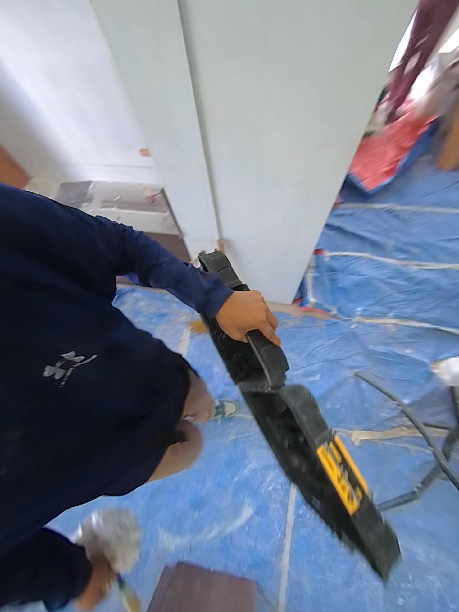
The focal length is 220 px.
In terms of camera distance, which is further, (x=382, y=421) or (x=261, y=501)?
(x=382, y=421)

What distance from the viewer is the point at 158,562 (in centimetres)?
109.5

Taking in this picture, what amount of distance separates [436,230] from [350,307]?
108.7 cm

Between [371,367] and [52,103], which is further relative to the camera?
[371,367]

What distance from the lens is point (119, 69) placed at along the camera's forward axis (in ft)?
2.59

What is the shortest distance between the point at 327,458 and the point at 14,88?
1.83 metres

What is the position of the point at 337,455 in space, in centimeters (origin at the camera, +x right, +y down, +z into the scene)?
(18.3, 25.3, 37.3)

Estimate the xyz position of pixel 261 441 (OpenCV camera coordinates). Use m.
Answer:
(0.189, 0.797, 1.293)

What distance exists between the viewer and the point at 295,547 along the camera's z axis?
112.2 centimetres

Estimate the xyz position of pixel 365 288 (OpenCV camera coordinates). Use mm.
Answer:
(998, -132, 1623)

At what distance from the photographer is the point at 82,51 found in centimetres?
77.9

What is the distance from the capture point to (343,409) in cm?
131.3

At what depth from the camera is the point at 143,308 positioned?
1716mm

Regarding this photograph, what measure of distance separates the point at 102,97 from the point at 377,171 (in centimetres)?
232.7

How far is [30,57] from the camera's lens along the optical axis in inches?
34.76

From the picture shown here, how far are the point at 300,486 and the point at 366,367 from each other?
3.481 ft

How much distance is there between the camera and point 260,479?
122.4cm

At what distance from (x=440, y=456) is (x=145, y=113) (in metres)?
1.88

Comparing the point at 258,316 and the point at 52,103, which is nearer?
the point at 258,316

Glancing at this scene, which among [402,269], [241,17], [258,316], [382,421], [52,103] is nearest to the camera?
[258,316]

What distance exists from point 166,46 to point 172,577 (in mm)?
2101

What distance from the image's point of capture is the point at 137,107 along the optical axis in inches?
36.60

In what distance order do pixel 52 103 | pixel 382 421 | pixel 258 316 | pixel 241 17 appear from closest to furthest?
pixel 258 316 → pixel 241 17 → pixel 52 103 → pixel 382 421
